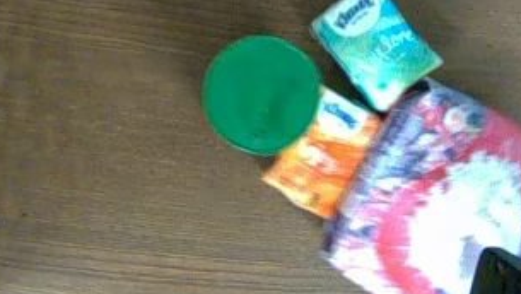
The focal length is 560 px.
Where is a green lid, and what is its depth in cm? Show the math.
Position in the image: (262, 82)
Edge pixels: (234, 145), (286, 42)
Size in pixels = √((286 − 234)² + (145 − 42)²) = 115 px
True size ≈ 6.5 cm
Distance = focal length × true size / size in pixels = 560 × 6.5 / 115 = 31.7 cm
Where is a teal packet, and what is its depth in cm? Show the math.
Position in the image: (388, 58)
Edge pixels: (340, 1), (409, 86)
Size in pixels = √((409 − 340)² + (86 − 1)²) = 109 px
True size ≈ 7.1 cm
Distance = focal length × true size / size in pixels = 560 × 7.1 / 109 = 36.5 cm
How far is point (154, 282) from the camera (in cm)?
39.2
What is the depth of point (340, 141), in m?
0.366
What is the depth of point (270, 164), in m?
0.391
